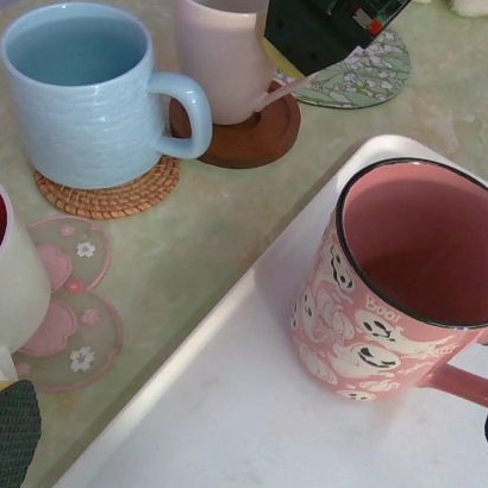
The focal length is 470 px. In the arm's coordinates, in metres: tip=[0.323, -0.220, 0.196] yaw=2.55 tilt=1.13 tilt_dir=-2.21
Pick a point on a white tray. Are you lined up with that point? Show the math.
White tray: pixel (238, 436)
Where the gripper would land if lowered vertically: (226, 486)
Gap right in the image ≈ 0.005 m
Gap up in the image ≈ 0.025 m
Image right, in the arm's axes = (cos(yaw), sin(yaw)) = (cos(2.55), sin(2.55)) = (-0.830, 0.558)
Image up, in the arm's axes = (-sin(yaw), cos(yaw)) = (-0.558, -0.830)
Move = gap right × image right + gap up × image up = 0.005 × (-0.830, 0.558) + 0.025 × (-0.558, -0.830) = (-0.018, -0.018) m
Goal = tip + move = (0.323, -0.220) + (-0.018, -0.018) = (0.305, -0.238) m
Length of the move = √((-0.018)² + (-0.018)²) = 0.025 m
Lined up (within 0.02 m)? 0.025 ≥ 0.02, so no
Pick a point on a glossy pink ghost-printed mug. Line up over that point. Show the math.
Glossy pink ghost-printed mug: pixel (420, 275)
Where the gripper would land if lowered vertically: (226, 486)
Gap right in the image ≈ 0.103 m
Gap up in the image ≈ 0.104 m
Image right, in the arm's axes = (cos(yaw), sin(yaw)) = (cos(2.55), sin(2.55)) = (-0.830, 0.558)
Image up, in the arm's axes = (-sin(yaw), cos(yaw)) = (-0.558, -0.830)
Move = gap right × image right + gap up × image up = 0.103 × (-0.830, 0.558) + 0.104 × (-0.558, -0.830) = (-0.144, -0.029) m
Goal = tip + move = (0.323, -0.220) + (-0.144, -0.029) = (0.179, -0.249) m
Length of the move = √((-0.144)² + (-0.029)²) = 0.147 m
Lined up already (within 0.02 m)? 0.147 ≥ 0.02, so no
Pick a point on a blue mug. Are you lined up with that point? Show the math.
Blue mug: pixel (87, 87)
Where the gripper would land if lowered vertically: (226, 486)
Gap right in the image ≈ -0.092 m
Gap up in the image ≈ 0.187 m
Image right, in the arm's axes = (cos(yaw), sin(yaw)) = (cos(2.55), sin(2.55)) = (-0.830, 0.558)
Image up, in the arm's axes = (-sin(yaw), cos(yaw)) = (-0.558, -0.830)
Move = gap right × image right + gap up × image up = -0.092 × (-0.830, 0.558) + 0.187 × (-0.558, -0.830) = (-0.028, -0.207) m
Goal = tip + move = (0.323, -0.220) + (-0.028, -0.207) = (0.295, -0.427) m
Length of the move = √((-0.028)² + (-0.207)²) = 0.209 m
Lined up (within 0.02 m)? 0.209 ≥ 0.02, so no
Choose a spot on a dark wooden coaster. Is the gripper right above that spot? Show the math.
Dark wooden coaster: pixel (260, 141)
Where the gripper would land if lowered vertically: (226, 486)
Gap right in the image ≈ 0.014 m
Gap up in the image ≈ 0.244 m
Image right, in the arm's axes = (cos(yaw), sin(yaw)) = (cos(2.55), sin(2.55)) = (-0.830, 0.558)
Image up, in the arm's axes = (-sin(yaw), cos(yaw)) = (-0.558, -0.830)
Move = gap right × image right + gap up × image up = 0.014 × (-0.830, 0.558) + 0.244 × (-0.558, -0.830) = (-0.148, -0.195) m
Goal = tip + move = (0.323, -0.220) + (-0.148, -0.195) = (0.175, -0.415) m
Length of the move = √((-0.148)² + (-0.195)²) = 0.245 m
Lined up (within 0.02 m)? 0.245 ≥ 0.02, so no
